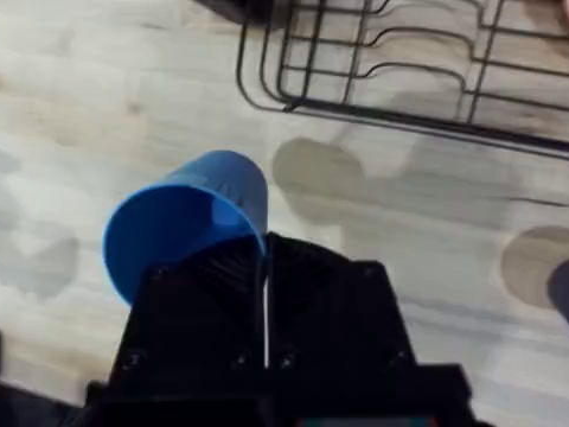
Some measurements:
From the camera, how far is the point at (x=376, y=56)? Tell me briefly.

40.4 centimeters.

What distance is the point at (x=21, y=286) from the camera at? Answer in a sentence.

The point at (x=21, y=286) sits about 51.0 centimeters away.

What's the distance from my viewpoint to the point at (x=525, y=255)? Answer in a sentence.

The depth is 41.9 centimeters.

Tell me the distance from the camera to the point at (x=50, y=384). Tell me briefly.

52.7 centimeters or so.

